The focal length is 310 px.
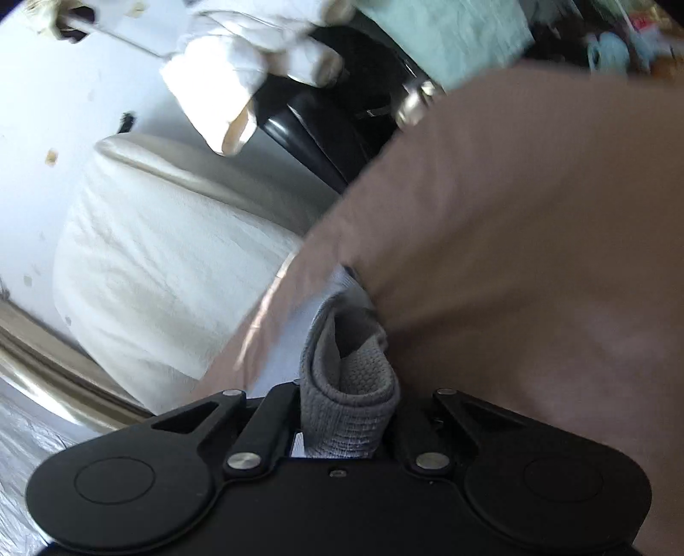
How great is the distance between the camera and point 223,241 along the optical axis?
720 mm

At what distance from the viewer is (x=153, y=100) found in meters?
0.771

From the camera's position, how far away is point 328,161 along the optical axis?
0.722 meters

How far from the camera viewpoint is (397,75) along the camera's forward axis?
0.630 metres

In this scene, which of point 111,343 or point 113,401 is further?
point 113,401

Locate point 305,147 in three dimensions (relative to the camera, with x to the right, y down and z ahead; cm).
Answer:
(-7.4, -34.9, 69.4)

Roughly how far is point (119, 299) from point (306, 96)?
2.388 feet

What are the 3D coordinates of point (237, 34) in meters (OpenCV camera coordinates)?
(-0.199, -0.525, 0.461)

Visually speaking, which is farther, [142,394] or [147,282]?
[142,394]

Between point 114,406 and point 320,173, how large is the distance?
1352mm

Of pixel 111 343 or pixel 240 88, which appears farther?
pixel 111 343

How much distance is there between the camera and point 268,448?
0.062 meters

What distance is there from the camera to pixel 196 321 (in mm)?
807

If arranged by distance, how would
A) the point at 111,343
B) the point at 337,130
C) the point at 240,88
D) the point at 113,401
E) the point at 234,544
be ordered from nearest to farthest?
the point at 234,544 < the point at 240,88 < the point at 337,130 < the point at 111,343 < the point at 113,401

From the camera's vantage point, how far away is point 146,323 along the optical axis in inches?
30.90

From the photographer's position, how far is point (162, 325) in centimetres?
79.3

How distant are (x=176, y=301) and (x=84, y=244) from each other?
359 millimetres

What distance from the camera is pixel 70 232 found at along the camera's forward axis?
71.0 cm

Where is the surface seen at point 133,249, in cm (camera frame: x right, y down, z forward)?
(-53.9, -12.6, 72.4)

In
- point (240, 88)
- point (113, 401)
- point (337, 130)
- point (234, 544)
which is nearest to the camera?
point (234, 544)

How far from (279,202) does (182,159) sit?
0.900ft

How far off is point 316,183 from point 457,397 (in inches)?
33.08

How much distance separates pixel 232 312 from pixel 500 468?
80.5 cm
